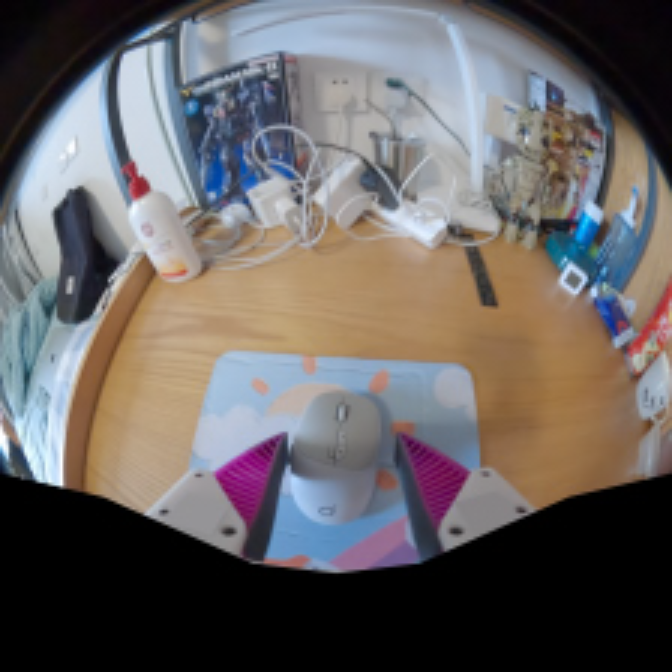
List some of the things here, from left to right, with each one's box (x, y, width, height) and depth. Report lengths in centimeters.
white lotion bottle: [123, 162, 81, 120]; 24.0 cm
blue mouse pad: [189, 351, 291, 219]; 23.5 cm
white power adapter: [246, 177, 57, 57]; 35.7 cm
white power adapter: [312, 156, 60, 72]; 32.4 cm
metal cup: [369, 132, 57, 69]; 31.2 cm
white power strip: [372, 201, 75, 48]; 31.0 cm
black ruler: [462, 234, 36, 72]; 29.4 cm

